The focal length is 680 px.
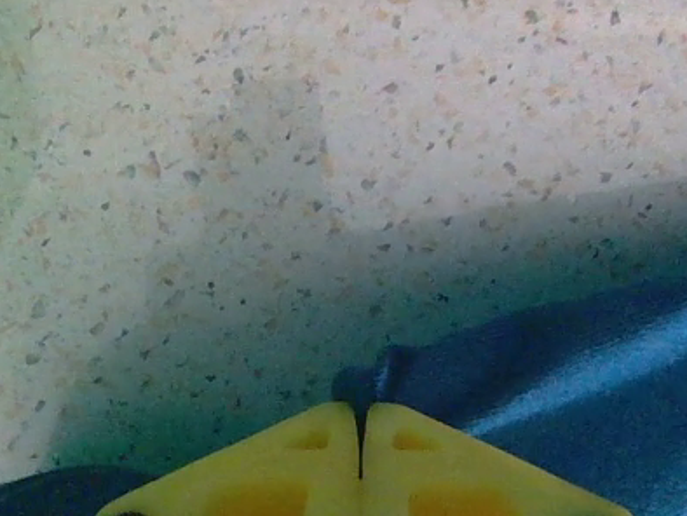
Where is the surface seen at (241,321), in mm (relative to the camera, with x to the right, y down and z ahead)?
(-24, 15, 165)

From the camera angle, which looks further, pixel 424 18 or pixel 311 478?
pixel 424 18

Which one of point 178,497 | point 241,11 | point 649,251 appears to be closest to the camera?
point 178,497

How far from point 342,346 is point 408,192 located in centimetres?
4.1

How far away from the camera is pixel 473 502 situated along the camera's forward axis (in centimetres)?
7.3

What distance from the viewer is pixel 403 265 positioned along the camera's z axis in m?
0.17

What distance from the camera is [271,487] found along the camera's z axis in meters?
0.07

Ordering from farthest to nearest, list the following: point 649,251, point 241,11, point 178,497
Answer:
1. point 649,251
2. point 241,11
3. point 178,497

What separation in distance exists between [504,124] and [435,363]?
0.201ft

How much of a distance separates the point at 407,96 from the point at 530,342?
6.4 cm

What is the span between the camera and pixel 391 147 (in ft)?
0.53

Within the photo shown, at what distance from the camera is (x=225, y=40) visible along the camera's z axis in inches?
6.06

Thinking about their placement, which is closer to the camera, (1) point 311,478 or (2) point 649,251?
(1) point 311,478

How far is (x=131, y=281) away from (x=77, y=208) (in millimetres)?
21

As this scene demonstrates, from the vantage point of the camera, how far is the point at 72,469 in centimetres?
16.2

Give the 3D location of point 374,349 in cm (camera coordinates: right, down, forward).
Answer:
(0.8, 2.2, 17.0)

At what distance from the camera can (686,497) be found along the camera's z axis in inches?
6.56

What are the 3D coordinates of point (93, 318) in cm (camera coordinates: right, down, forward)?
(-5.8, 1.4, 16.0)

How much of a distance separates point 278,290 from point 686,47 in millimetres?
120

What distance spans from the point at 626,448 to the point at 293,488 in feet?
0.38

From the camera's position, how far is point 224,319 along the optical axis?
0.539ft

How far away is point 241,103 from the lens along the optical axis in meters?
0.16

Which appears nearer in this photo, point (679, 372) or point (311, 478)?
point (311, 478)
